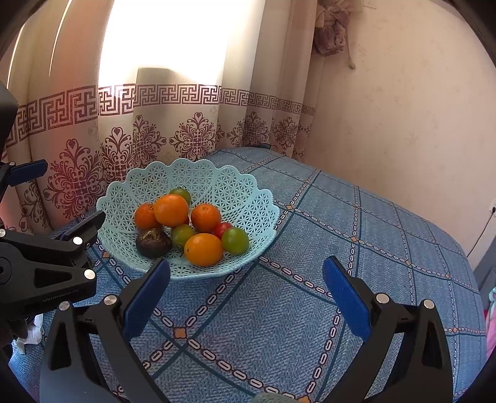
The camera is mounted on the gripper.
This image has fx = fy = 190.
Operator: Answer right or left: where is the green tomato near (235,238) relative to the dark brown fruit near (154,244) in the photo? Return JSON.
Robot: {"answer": "right"}
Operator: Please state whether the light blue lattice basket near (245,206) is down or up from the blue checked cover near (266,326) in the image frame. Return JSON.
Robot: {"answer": "up"}
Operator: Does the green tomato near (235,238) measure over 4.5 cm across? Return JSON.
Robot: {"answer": false}
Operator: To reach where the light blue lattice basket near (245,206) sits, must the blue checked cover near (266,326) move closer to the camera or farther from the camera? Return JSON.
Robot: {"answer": "farther"}
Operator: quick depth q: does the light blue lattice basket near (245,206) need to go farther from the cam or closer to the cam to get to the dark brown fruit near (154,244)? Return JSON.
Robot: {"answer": "closer"}
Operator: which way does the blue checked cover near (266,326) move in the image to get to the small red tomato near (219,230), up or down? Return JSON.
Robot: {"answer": "up"}
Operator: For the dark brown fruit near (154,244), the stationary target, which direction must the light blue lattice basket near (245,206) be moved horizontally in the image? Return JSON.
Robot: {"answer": "left"}
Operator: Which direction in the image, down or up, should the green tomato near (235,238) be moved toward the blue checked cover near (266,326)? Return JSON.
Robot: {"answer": "down"}
